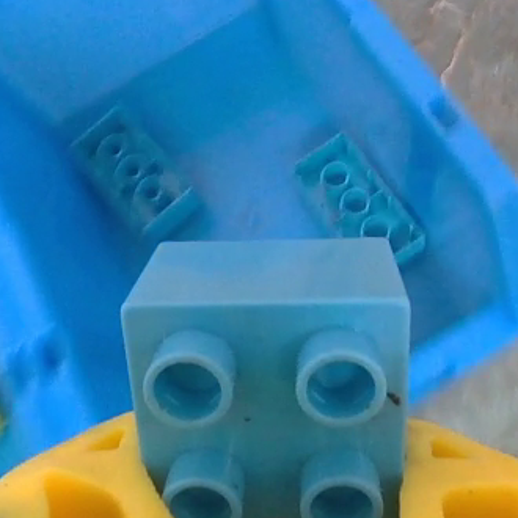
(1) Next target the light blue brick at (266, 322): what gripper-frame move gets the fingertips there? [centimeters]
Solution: left: 0.4, up: 3.3 and back: 1.3
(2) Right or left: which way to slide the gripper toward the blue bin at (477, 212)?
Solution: right
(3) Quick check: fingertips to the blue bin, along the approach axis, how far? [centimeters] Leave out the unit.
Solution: 10.8
